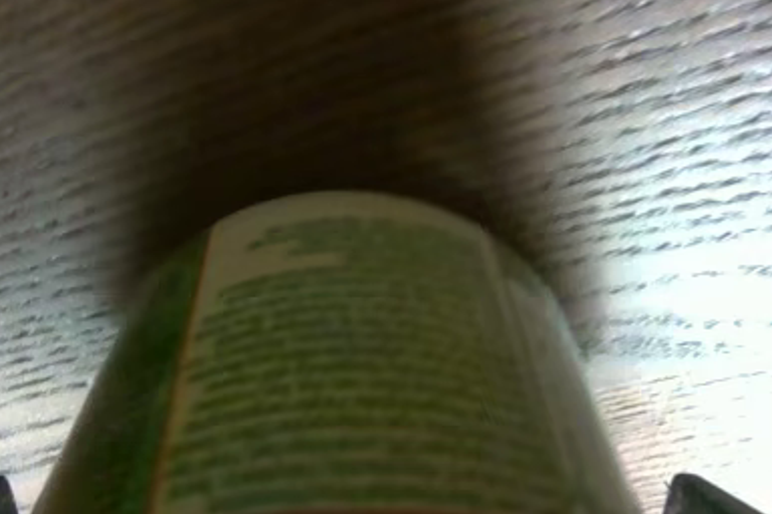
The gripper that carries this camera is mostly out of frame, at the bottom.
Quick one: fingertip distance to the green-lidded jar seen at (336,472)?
0.051 meters
